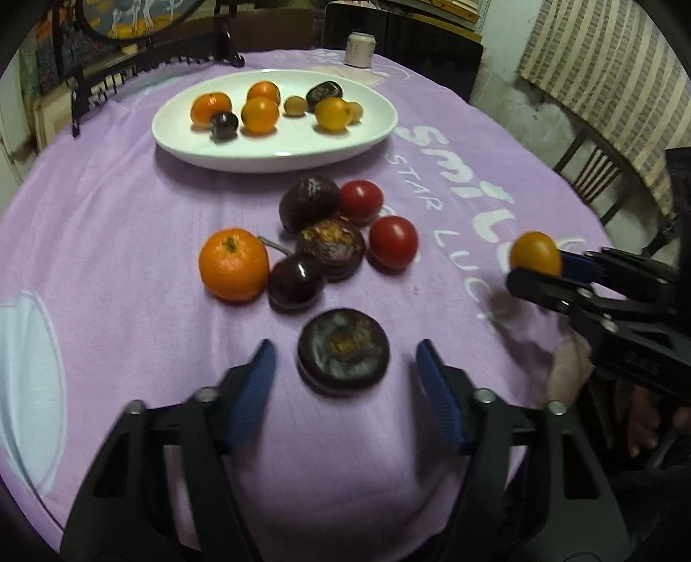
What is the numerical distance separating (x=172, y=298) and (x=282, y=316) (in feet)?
0.215

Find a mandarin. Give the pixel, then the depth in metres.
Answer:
(233, 263), 0.117 metres

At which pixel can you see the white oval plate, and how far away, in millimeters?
(276,157), 158 millimeters

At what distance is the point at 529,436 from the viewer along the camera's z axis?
0.058 m

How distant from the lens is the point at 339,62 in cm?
49.1

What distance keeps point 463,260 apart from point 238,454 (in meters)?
0.182

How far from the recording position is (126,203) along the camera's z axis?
6.09 inches

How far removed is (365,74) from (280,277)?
500 millimetres

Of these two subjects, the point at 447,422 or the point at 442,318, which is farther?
the point at 442,318

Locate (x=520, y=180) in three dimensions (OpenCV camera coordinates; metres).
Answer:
(0.226, -0.122, 0.273)

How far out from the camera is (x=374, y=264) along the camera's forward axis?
0.534 ft

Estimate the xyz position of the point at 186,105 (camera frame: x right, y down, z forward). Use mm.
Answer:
(-183, -194, 219)

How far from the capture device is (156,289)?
12.6cm

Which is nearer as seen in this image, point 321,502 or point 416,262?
point 321,502

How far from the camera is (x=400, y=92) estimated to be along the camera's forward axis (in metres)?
0.376

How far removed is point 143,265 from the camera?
13.2cm

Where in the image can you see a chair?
(595, 172)

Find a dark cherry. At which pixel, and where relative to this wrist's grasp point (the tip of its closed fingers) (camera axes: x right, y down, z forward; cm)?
(296,281), offset (-2.3, -3.1, -0.8)

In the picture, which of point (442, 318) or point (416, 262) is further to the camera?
point (416, 262)

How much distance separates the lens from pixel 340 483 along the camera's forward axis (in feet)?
0.283

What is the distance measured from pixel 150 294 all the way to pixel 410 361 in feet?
0.493
